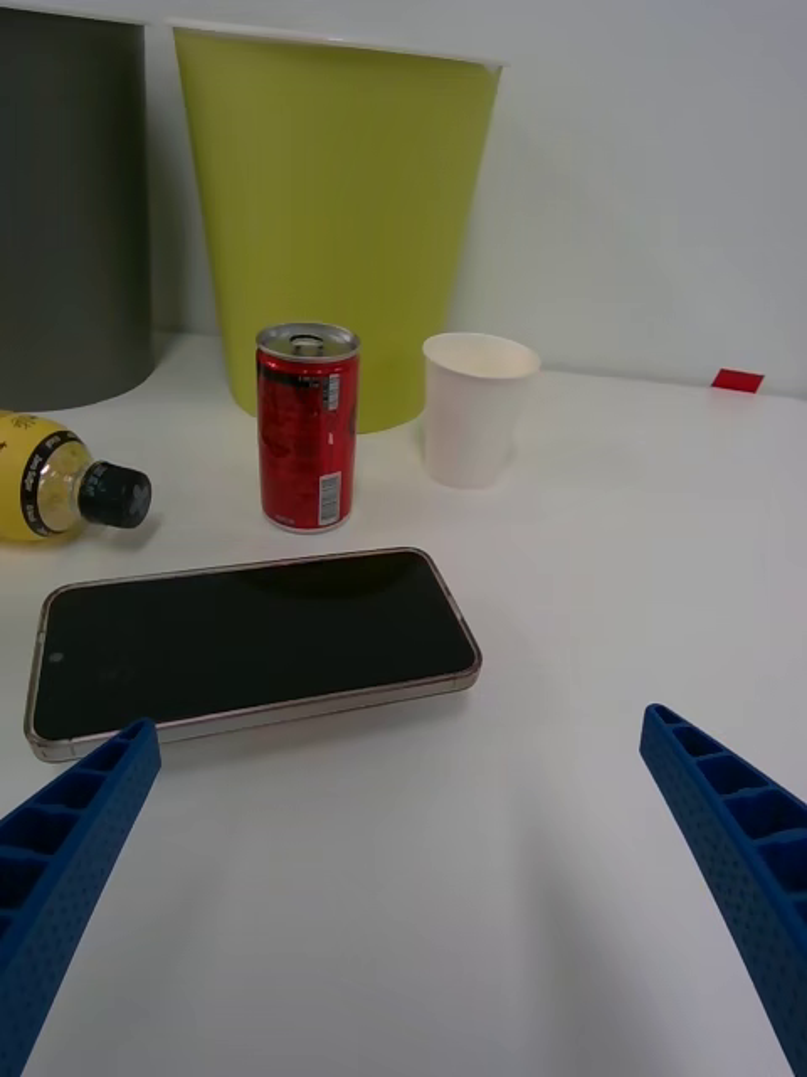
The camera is 22.4 cm above the tabletop.
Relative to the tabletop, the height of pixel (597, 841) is 0.0 cm.
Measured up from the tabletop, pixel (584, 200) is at 14.4 cm.
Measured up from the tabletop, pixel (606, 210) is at 13.9 cm.
